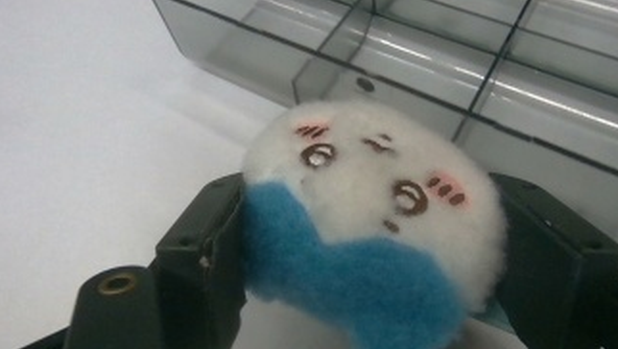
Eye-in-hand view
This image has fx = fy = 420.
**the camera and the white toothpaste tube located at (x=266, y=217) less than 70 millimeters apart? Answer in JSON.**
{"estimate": null}

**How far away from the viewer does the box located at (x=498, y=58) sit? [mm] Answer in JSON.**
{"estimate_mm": 158}

